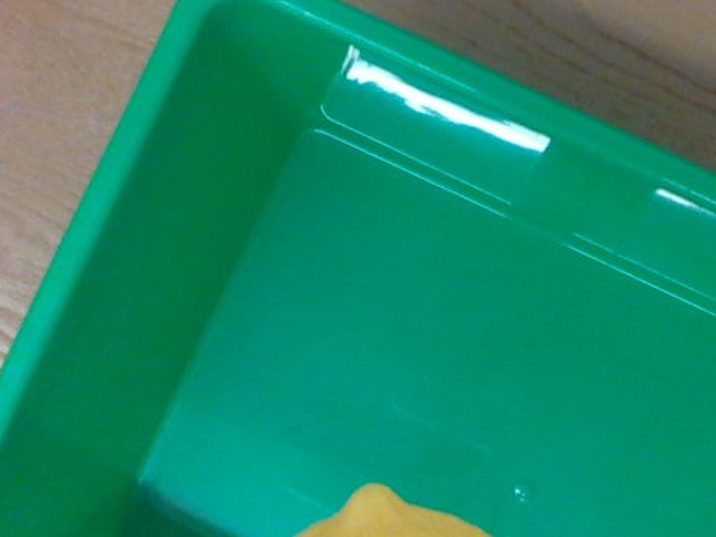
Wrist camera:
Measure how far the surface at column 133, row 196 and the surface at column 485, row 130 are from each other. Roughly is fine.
5 inches.
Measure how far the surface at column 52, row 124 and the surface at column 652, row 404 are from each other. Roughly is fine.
13 inches.
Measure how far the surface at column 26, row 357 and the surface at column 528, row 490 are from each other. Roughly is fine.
9 inches.
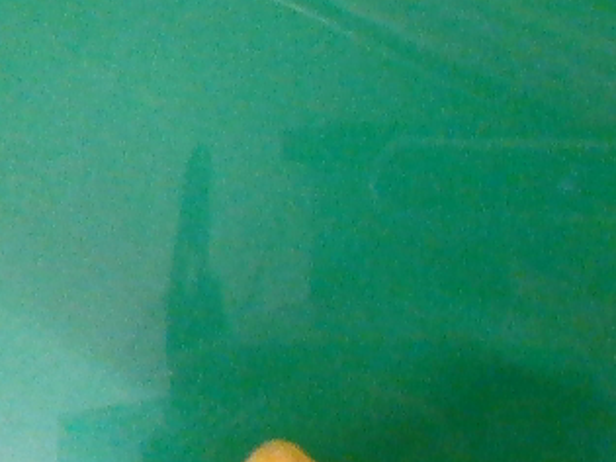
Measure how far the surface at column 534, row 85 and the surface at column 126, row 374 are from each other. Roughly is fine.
3 inches.
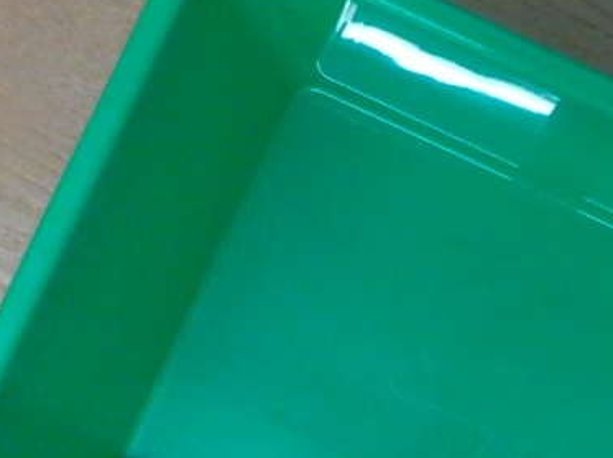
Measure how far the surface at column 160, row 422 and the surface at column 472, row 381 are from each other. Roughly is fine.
6 inches.
